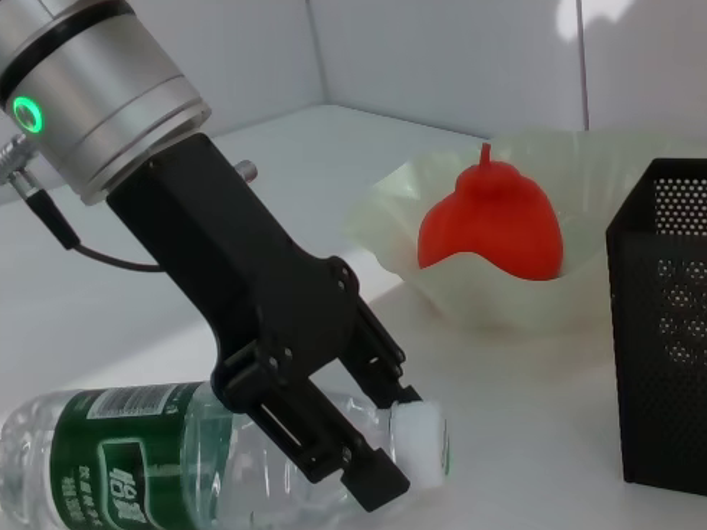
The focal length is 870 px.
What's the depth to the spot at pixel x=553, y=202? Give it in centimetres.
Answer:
It's about 57.4 cm away.
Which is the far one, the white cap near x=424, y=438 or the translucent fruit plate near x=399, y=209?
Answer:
The farther one is the translucent fruit plate.
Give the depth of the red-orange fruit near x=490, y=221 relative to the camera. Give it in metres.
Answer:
That's 0.479 m.
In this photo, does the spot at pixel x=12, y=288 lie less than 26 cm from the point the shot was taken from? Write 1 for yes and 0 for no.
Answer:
0
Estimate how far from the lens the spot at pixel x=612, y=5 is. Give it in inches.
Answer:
Roughly 23.6 in from the viewpoint.
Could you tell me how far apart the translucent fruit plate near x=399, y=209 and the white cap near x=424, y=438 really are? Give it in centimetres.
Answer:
Estimated: 24.0 cm.
